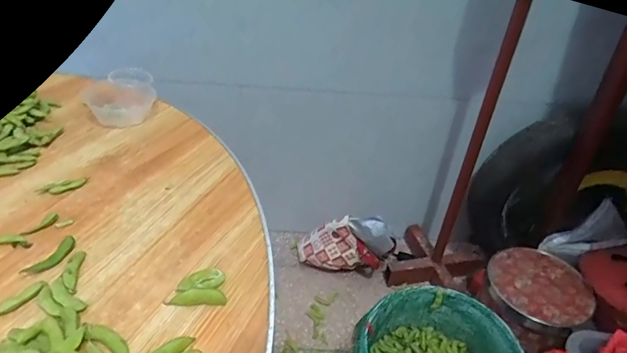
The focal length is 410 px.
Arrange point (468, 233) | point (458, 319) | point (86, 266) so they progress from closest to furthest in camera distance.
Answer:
point (86, 266) < point (458, 319) < point (468, 233)

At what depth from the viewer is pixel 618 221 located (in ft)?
3.717

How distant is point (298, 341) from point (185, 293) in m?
0.915

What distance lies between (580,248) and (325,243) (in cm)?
73.9

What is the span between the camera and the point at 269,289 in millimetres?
408

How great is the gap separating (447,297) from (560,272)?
38.7 centimetres

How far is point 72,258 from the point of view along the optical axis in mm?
421

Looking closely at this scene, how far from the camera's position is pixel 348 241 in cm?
132.8

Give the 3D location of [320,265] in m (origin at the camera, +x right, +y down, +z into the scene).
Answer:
(0.023, 0.301, 1.376)

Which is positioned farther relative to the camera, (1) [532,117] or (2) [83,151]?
(1) [532,117]

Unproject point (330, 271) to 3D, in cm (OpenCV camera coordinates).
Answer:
(5.8, 32.8, 141.1)

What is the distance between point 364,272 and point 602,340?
2.268 ft

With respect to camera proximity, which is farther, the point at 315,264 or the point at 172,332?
the point at 315,264

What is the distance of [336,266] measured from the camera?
1.364 m

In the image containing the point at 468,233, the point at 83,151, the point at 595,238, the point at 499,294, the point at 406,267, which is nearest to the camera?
the point at 83,151

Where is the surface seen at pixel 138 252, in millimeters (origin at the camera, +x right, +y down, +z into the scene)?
(-190, 82, 441)

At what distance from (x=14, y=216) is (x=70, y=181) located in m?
0.072

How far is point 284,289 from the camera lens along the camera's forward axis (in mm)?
1344

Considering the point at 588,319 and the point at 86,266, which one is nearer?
the point at 86,266

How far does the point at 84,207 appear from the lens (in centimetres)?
49.3

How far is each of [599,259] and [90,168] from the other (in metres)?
1.206

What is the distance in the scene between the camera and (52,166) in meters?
0.563

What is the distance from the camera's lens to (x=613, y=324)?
3.078ft
